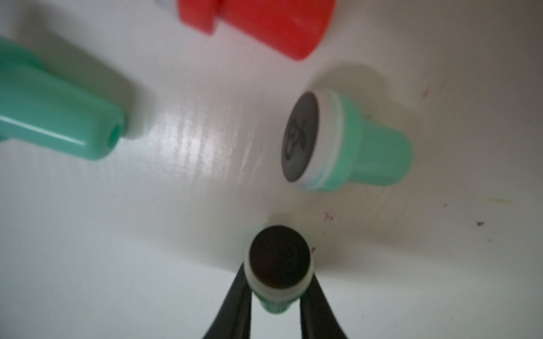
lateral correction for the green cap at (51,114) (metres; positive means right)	-0.058
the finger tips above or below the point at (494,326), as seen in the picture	above
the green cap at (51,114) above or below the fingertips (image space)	above
